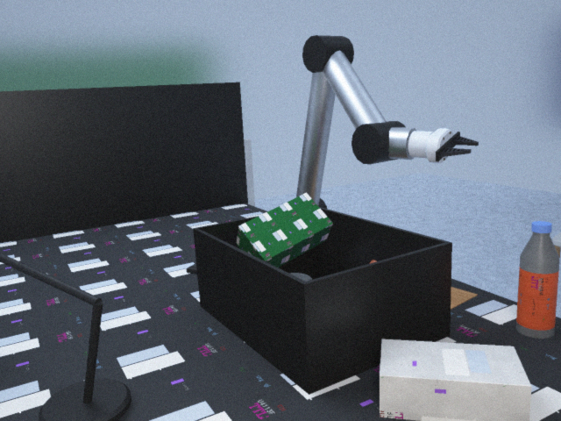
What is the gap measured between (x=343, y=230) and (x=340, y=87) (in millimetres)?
315

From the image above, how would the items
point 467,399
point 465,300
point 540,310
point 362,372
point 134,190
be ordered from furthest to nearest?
point 134,190, point 465,300, point 540,310, point 362,372, point 467,399

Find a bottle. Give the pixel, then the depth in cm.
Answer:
(538,284), 84.6 cm

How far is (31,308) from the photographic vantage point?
111.0cm

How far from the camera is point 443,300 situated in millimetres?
866

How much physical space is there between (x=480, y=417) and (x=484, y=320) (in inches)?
12.71

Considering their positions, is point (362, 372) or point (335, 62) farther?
point (335, 62)

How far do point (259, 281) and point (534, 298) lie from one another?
0.462 metres

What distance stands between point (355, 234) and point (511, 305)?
0.332 m

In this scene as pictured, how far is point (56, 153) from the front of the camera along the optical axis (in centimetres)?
169.5

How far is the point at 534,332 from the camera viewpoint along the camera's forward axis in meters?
0.866

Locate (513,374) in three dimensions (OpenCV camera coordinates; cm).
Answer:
(29.7, 20.9, 64.9)

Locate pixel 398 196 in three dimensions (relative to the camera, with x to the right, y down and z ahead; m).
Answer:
(1.299, -0.150, 5.617)

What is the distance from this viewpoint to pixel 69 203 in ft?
5.715

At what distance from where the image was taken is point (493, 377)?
2.119 ft

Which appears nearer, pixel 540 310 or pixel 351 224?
pixel 540 310

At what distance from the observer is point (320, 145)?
4.149 ft

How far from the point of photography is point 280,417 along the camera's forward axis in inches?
27.24
